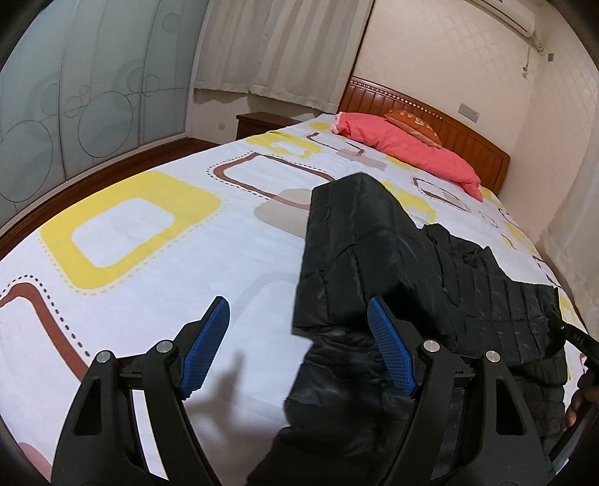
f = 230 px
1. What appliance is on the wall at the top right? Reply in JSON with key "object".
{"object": "air conditioner"}
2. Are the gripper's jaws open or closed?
Open
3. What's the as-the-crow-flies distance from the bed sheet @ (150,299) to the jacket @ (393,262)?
Approx. 210 mm.
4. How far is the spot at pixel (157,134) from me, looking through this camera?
Approx. 1650 mm.
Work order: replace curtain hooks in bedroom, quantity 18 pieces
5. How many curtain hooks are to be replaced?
The work order calls for 18 curtain hooks.
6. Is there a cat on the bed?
No, there is no cat on the bed.
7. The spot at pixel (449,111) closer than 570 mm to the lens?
No.
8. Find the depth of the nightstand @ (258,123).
Approx. 1399 mm.
